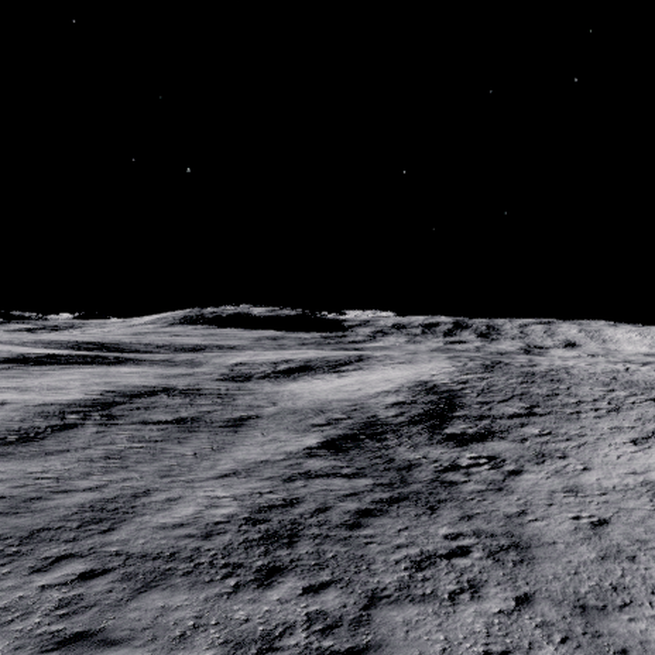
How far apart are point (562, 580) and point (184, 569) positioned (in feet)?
26.1

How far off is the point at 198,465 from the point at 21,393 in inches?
617

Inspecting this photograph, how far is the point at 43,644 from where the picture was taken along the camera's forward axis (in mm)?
7473

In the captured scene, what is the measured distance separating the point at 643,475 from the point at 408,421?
10834 mm

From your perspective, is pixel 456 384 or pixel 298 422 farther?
pixel 456 384

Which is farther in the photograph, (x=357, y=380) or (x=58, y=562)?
(x=357, y=380)

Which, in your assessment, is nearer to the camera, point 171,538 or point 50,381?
point 171,538

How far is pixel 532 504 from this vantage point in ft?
47.2

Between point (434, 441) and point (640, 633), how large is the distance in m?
13.1

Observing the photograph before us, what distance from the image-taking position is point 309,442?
67.3 feet

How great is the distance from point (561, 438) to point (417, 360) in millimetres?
28787

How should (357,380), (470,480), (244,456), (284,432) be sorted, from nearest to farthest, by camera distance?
(470,480) → (244,456) → (284,432) → (357,380)

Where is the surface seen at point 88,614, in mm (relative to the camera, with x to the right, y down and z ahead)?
(-3756, 4569, 8203)

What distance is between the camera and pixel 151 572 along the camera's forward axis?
9588 millimetres

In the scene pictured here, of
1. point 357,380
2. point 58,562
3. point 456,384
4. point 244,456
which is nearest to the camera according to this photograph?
point 58,562

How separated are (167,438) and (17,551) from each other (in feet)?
31.7

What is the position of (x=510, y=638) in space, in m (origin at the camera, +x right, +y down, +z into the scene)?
(3.17, 5.27, 7.93)

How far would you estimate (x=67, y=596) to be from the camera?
8.69m

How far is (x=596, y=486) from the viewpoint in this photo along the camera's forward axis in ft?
52.7

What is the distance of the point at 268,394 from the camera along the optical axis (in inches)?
1259

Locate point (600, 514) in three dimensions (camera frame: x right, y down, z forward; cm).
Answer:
(841, 572, 1359)

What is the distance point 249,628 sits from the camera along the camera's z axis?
7996mm

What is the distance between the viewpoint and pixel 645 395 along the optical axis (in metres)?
30.6
